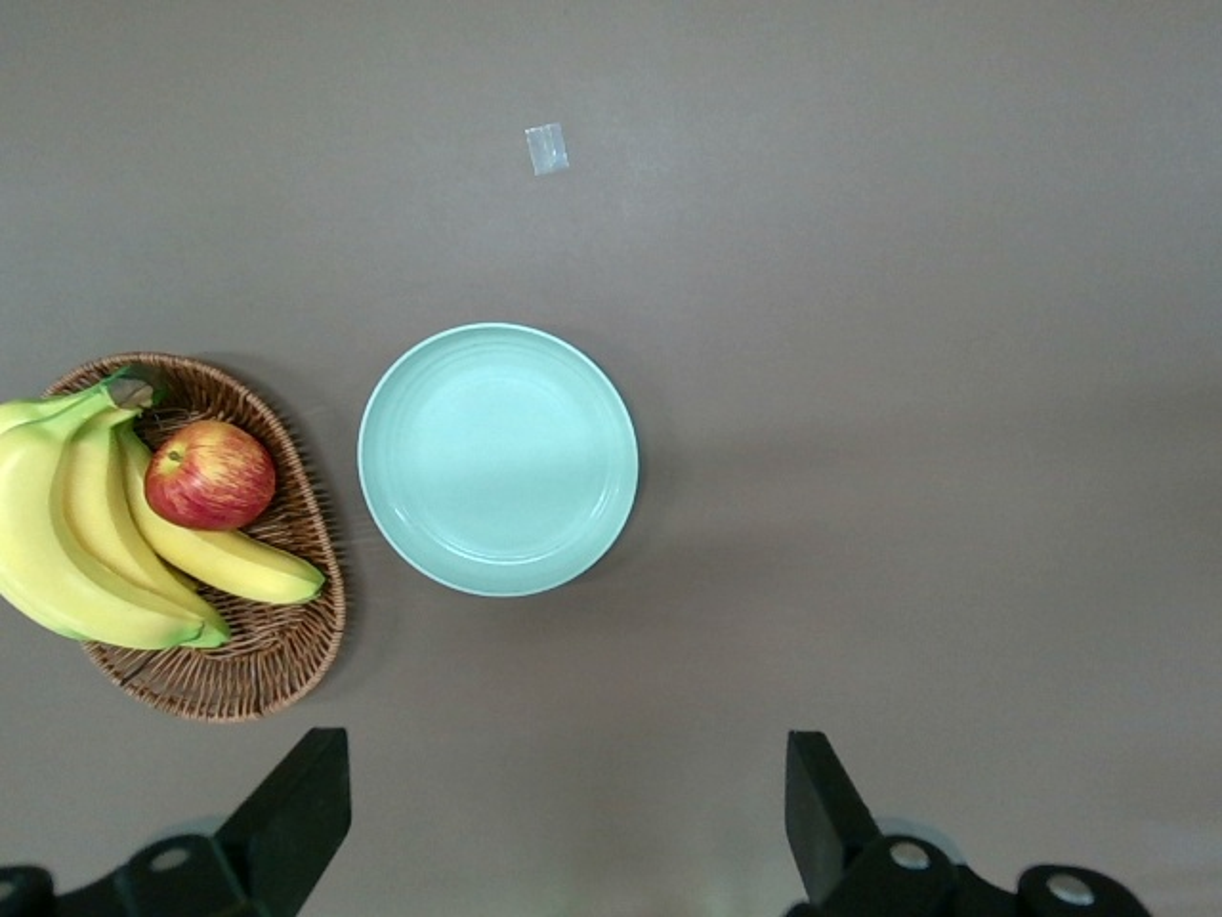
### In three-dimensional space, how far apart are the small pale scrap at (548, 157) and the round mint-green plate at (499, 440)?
about 0.199 m

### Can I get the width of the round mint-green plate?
about 0.198 m

